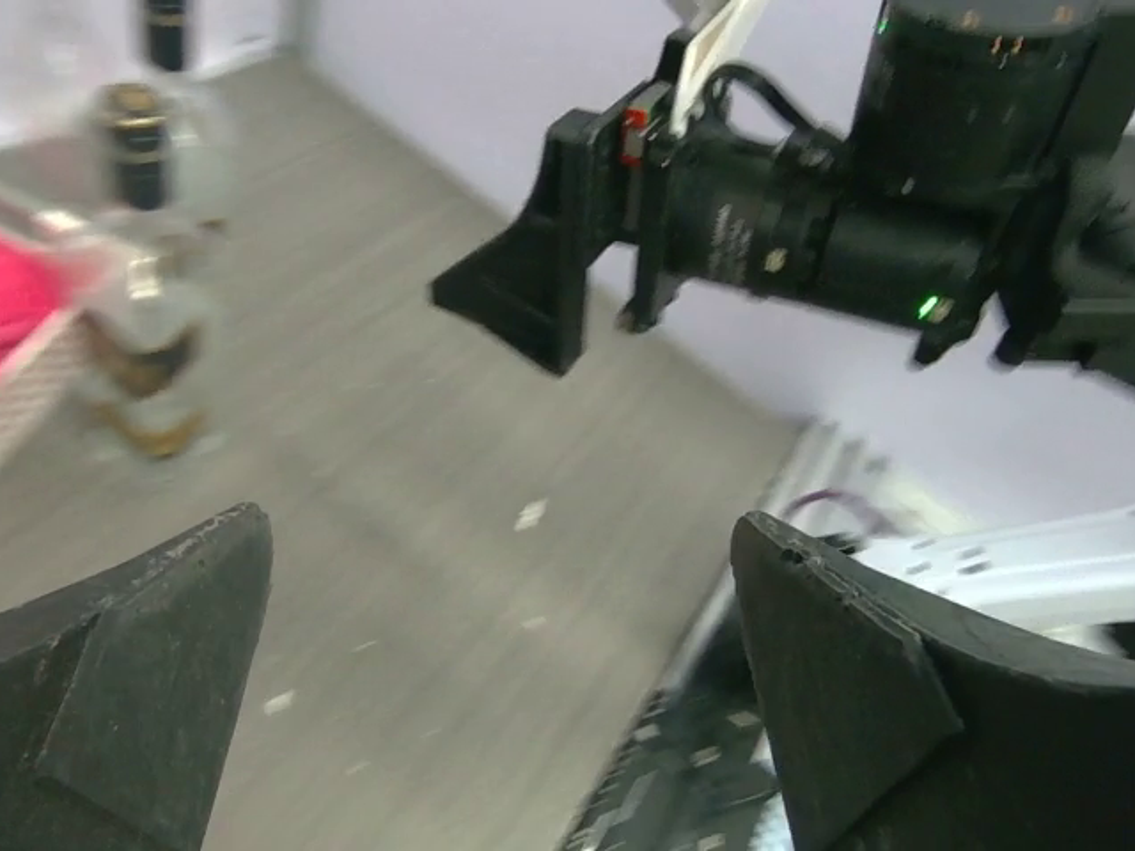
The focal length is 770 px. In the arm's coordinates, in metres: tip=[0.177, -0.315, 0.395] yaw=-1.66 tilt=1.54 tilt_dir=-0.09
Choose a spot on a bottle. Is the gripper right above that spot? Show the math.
Bottle: at (144, 318)
Going straight down, the gripper lands: below the image
Error right in the image ≈ -0.140 m
Error up in the image ≈ 0.213 m
Image right, in the arm's axes = (cos(yaw), sin(yaw)) = (cos(-1.66), sin(-1.66)) = (-0.089, -0.996)
Image up, in the arm's axes = (-sin(yaw), cos(yaw)) = (0.996, -0.089)
Move = error right × image right + error up × image up = -0.140 × (-0.089, -0.996) + 0.213 × (0.996, -0.089) = (0.225, 0.120) m
New position = tip + move = (0.177, -0.315) + (0.225, 0.120) = (0.402, -0.195) m
Length of the move = √(0.225² + 0.120²) = 0.255 m
Lined up (within 0.02 m)? 0.255 ≥ 0.02, so no
